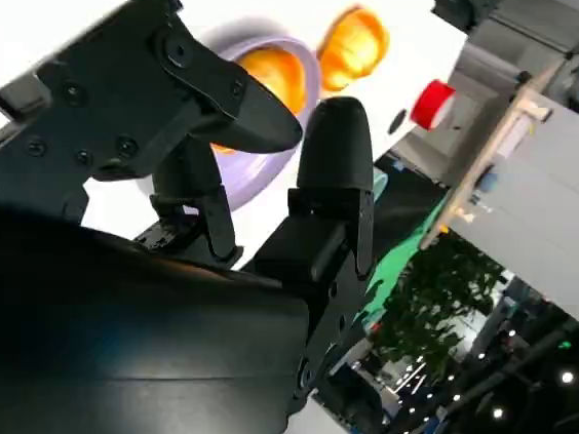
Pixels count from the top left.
Operator: Let me know the depth of the red knob. A rough figure will do.
Robot: 768 mm
Operator: How much jaw opening does the red knob require? A rough figure will do.
Robot: 94 mm
